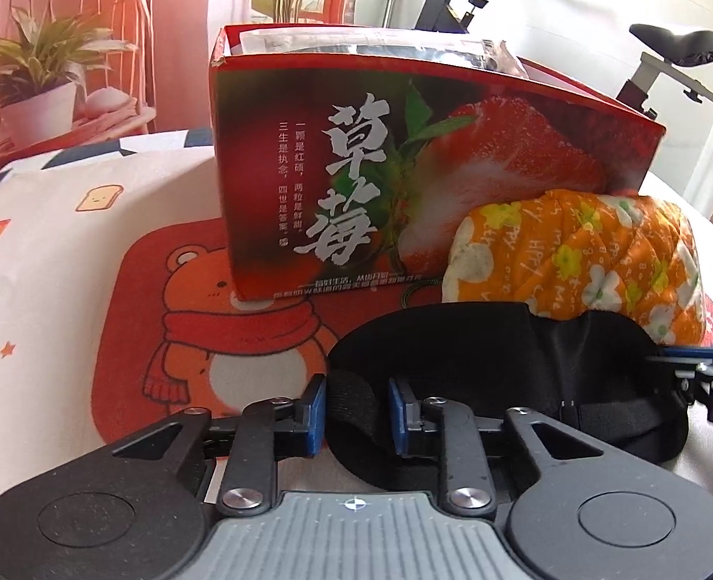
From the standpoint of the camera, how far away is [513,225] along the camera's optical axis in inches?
7.39

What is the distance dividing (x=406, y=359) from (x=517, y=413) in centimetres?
8.0

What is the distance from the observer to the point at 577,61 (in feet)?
2.908

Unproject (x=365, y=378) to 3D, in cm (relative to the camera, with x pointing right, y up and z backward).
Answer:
(0.4, -3.8, -16.4)

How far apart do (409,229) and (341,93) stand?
0.086m

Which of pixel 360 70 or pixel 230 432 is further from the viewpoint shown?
pixel 360 70

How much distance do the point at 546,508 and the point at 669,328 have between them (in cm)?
22.0

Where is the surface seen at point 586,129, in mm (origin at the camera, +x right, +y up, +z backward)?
(139, 97, -189)

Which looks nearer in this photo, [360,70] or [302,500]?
[302,500]

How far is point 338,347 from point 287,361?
0.102 feet

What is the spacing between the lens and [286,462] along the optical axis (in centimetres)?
14.5

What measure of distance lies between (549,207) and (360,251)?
0.353 feet

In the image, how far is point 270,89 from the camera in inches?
5.34

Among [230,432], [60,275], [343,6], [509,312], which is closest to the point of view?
[230,432]

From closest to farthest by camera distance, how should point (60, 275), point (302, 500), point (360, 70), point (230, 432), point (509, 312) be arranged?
1. point (302, 500)
2. point (230, 432)
3. point (360, 70)
4. point (509, 312)
5. point (60, 275)

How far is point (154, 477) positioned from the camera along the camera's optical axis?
60mm

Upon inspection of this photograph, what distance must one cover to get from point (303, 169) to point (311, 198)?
0.63 inches

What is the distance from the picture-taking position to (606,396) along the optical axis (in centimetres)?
17.1

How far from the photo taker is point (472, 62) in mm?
298

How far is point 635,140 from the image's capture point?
0.671 ft

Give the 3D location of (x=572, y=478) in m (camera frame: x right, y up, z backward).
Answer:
(0.042, -0.036, -0.059)

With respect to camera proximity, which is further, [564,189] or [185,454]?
[564,189]

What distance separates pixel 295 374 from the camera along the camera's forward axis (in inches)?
7.16
